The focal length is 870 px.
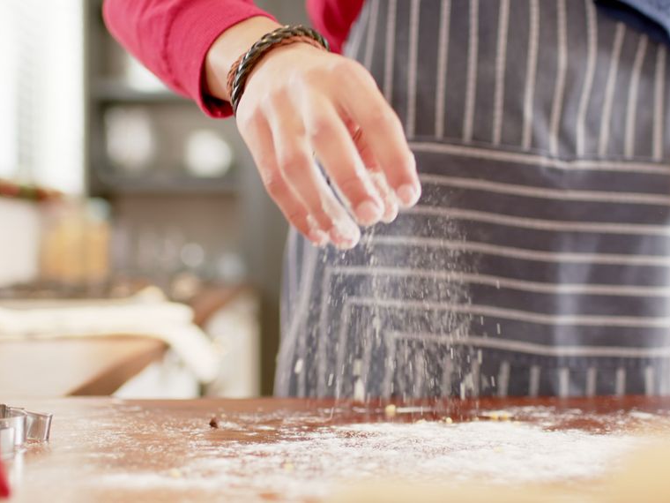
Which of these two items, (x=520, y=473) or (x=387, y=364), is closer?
(x=520, y=473)

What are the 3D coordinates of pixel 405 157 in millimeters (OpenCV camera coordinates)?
(49, -65, 603)

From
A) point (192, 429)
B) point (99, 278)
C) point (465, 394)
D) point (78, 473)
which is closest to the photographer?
point (78, 473)

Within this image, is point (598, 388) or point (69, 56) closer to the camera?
point (598, 388)

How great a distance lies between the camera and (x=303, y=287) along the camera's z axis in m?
1.04

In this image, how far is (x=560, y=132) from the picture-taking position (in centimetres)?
102

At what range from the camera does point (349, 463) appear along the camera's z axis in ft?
1.91

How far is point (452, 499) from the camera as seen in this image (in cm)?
51

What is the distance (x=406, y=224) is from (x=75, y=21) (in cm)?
279

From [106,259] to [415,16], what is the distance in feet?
7.65

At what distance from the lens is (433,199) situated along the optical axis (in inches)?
38.1

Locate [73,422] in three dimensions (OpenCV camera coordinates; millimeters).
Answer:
(-214, 139, 715)

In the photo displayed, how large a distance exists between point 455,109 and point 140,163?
265cm

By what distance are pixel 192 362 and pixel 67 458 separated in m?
0.78

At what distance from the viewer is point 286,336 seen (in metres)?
1.08

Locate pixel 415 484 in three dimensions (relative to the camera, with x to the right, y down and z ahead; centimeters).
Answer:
(5, 15, 54)

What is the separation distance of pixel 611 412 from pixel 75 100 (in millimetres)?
2996

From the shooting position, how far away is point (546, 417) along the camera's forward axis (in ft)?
2.49

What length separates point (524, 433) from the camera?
0.69m

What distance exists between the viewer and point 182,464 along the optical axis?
577 mm

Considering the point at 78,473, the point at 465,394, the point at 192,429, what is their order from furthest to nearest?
the point at 465,394, the point at 192,429, the point at 78,473

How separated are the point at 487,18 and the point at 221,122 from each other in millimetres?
2701

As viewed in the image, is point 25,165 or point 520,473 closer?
point 520,473
